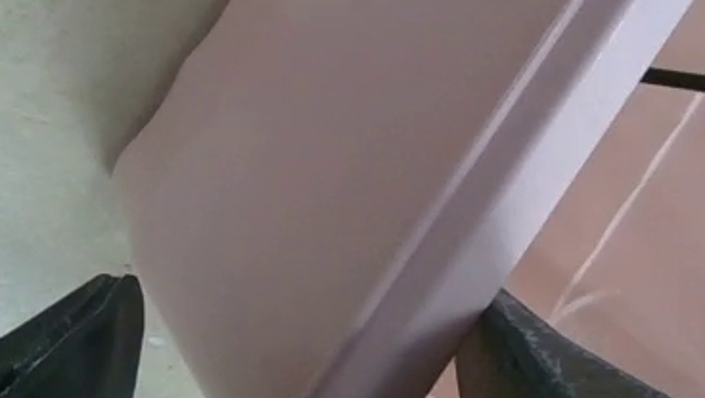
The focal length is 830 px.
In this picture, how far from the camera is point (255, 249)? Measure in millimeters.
157 mm, roughly.
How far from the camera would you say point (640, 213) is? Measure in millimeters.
Around 320 mm.
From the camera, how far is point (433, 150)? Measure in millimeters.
The camera is 127 mm from point (433, 150).
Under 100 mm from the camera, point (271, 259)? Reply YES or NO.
NO.
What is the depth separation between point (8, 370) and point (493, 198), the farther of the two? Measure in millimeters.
Point (493, 198) is farther by 23 mm.
